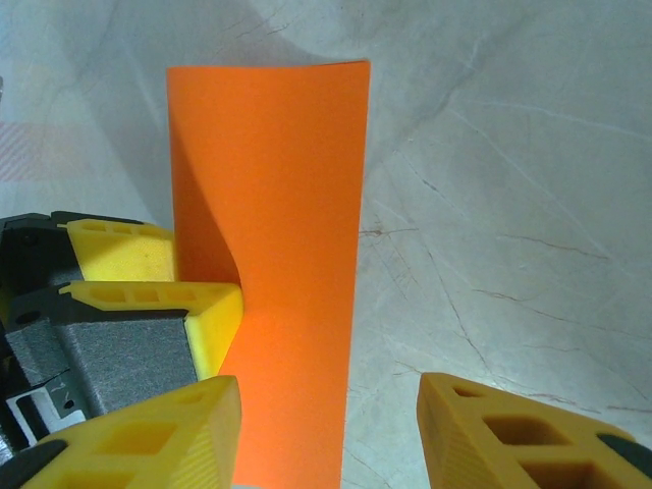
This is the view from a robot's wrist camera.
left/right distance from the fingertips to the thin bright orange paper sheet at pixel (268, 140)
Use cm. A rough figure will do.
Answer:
Left by 2 cm
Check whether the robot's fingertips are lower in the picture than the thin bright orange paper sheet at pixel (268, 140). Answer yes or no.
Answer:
Yes
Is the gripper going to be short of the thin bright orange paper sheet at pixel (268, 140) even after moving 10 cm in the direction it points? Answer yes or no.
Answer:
No
